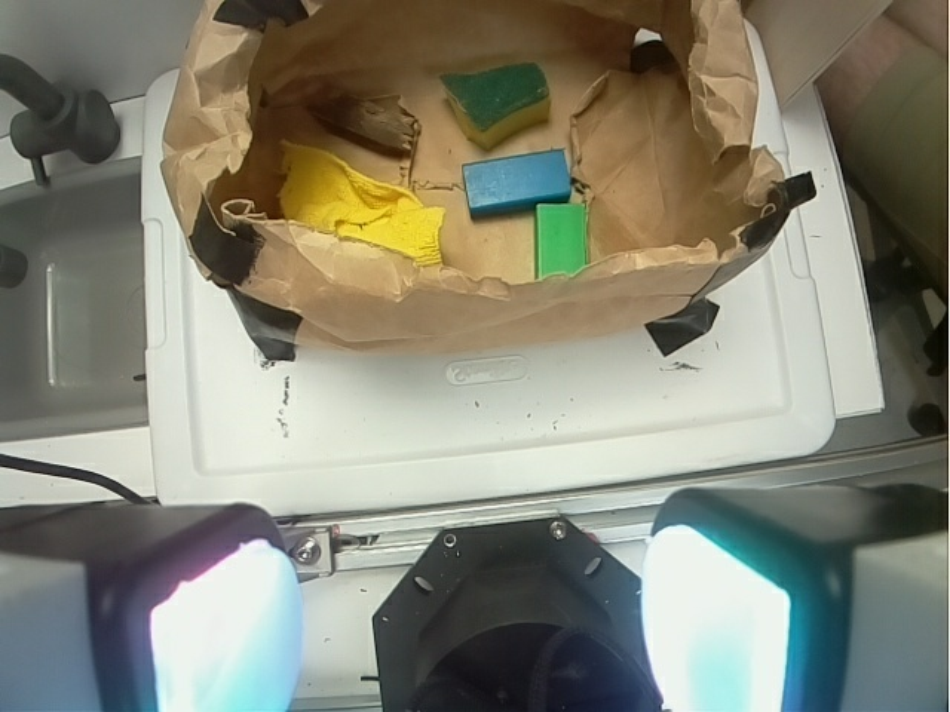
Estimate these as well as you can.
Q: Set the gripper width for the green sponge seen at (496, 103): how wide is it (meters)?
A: about 0.038 m
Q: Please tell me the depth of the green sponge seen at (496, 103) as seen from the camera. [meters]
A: about 0.278 m
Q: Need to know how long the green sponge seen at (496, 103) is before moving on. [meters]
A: about 0.055 m
